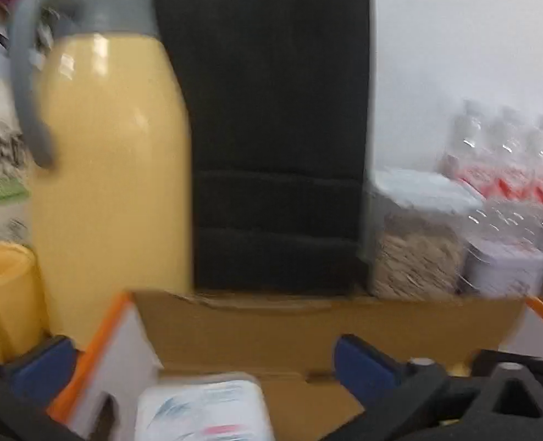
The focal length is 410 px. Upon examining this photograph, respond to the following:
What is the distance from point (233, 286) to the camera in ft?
1.471

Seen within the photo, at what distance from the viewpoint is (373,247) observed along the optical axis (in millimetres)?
435

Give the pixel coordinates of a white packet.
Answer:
[205,413]

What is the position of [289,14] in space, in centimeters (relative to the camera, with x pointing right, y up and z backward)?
(2.4, 20.3, -37.1)

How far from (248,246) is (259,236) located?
0.016m

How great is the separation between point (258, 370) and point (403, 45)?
426 millimetres

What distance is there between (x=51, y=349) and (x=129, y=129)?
7.84 inches

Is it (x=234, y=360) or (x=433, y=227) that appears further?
(x=433, y=227)

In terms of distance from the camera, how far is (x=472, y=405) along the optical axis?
0.076m

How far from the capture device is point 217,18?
380 mm

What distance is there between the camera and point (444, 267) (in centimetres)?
41.3

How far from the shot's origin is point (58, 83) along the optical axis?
9.96 inches

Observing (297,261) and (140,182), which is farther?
(297,261)

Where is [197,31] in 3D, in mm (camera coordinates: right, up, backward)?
(-70, 195, -385)

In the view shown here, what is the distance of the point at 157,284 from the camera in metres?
0.318

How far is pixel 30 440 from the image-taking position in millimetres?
55

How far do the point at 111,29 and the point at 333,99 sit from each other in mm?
218

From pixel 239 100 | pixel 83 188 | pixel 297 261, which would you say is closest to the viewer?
pixel 83 188
